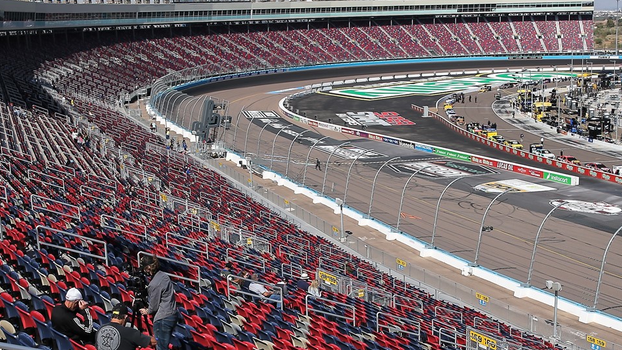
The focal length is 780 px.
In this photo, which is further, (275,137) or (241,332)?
(275,137)

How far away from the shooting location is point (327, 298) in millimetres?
18115

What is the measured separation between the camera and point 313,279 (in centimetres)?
2002

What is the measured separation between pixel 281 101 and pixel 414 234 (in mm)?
49747

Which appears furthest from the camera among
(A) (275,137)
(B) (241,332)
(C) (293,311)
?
(A) (275,137)

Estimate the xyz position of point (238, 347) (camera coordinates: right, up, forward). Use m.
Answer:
(-0.98, -2.33, 10.50)

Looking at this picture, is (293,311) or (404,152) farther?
(404,152)

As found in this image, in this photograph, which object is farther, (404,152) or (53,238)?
(404,152)

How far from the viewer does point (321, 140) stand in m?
55.7

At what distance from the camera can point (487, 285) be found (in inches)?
1026

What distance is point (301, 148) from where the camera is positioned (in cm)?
5317

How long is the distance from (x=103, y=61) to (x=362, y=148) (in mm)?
34589

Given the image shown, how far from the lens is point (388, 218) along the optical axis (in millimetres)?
34836

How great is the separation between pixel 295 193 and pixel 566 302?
1857cm

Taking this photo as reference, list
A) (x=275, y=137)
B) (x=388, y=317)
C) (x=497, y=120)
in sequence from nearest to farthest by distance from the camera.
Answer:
(x=388, y=317) → (x=275, y=137) → (x=497, y=120)

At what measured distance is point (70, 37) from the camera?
269ft

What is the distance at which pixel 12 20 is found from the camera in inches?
2395

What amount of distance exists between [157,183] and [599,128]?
1764 inches

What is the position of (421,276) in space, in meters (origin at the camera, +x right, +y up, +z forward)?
(3.59, -3.27, 25.09)

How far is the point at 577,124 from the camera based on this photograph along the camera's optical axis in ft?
215

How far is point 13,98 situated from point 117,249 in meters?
32.6

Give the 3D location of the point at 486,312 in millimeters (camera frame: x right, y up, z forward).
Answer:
(5067, -3952, 22114)

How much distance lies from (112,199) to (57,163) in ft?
18.5
